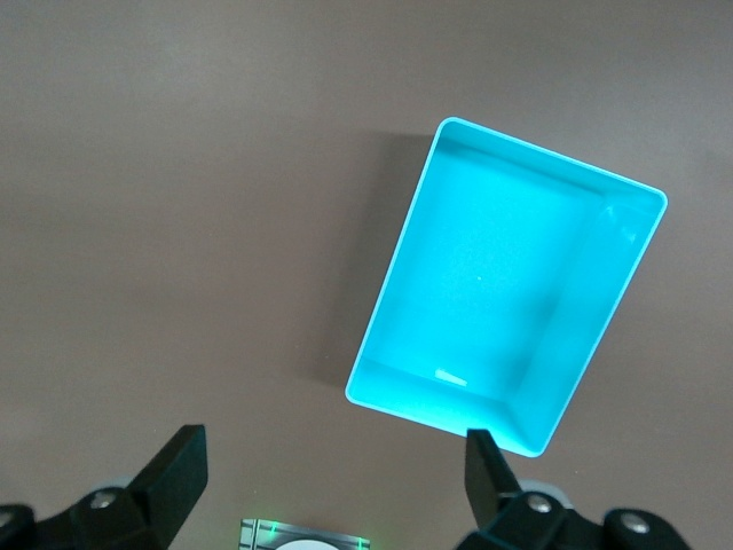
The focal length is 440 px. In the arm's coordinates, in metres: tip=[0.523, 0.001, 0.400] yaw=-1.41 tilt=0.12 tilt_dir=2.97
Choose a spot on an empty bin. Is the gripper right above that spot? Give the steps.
Empty bin: at (573, 367)
Spot straight below the gripper: (369, 252)
Error right in the image ≈ 0.228 m
Error up in the image ≈ -0.116 m
Image right, in the arm's axes = (cos(yaw), sin(yaw)) = (cos(-1.41), sin(-1.41)) = (0.160, -0.987)
Image up, in the arm's axes = (-sin(yaw), cos(yaw)) = (0.987, 0.160)
Move = error right * image right + error up * image up = 0.228 * (0.160, -0.987) + (-0.116) * (0.987, 0.160) = (-0.078, -0.244) m
New position = tip + move = (0.523, 0.001) + (-0.078, -0.244) = (0.445, -0.243) m
Distance to move = sqrt((-0.078)^2 + (-0.244)^2) = 0.256 m
Lined up (within 0.02 m)? 0.256 >= 0.02, so no
